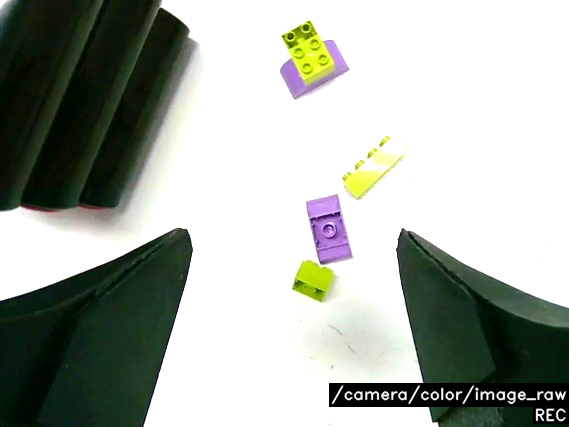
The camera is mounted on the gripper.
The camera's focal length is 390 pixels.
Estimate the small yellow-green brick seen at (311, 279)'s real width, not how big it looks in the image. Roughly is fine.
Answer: 3 cm or so.
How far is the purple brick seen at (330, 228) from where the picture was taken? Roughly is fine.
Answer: The depth is 36 cm.
